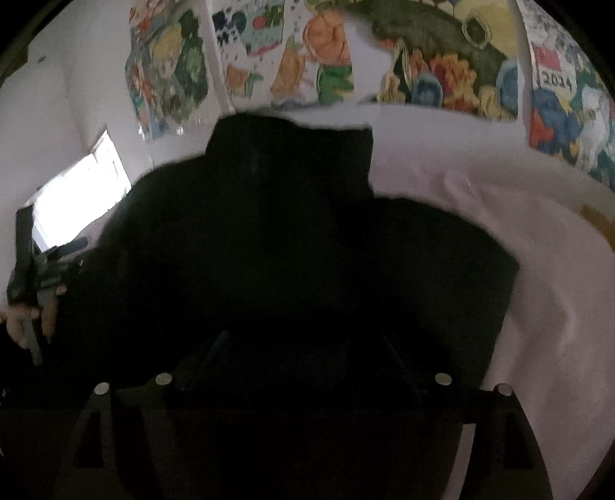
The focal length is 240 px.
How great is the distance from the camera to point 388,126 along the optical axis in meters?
0.302

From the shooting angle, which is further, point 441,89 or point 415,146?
point 415,146

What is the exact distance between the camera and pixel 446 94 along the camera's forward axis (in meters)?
0.218

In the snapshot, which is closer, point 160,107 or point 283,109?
point 283,109

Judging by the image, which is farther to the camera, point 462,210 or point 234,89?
point 234,89

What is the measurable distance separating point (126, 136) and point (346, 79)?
3.233 ft

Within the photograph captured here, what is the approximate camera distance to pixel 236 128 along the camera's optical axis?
0.244m

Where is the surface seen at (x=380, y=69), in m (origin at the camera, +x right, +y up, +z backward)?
(0.114, 0.286, -0.243)

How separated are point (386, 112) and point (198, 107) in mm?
444

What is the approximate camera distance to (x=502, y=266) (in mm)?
118

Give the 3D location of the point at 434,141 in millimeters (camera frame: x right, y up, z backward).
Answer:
(198, 183, -276)

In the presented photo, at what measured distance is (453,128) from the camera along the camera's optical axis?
24.6 cm

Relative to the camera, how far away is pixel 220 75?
13.95 inches

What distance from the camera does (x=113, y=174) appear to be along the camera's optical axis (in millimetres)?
1044

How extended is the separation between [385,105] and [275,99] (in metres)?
0.199

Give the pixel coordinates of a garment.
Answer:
(448,269)

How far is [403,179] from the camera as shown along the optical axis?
0.259 metres

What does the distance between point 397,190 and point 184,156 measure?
2.063 feet
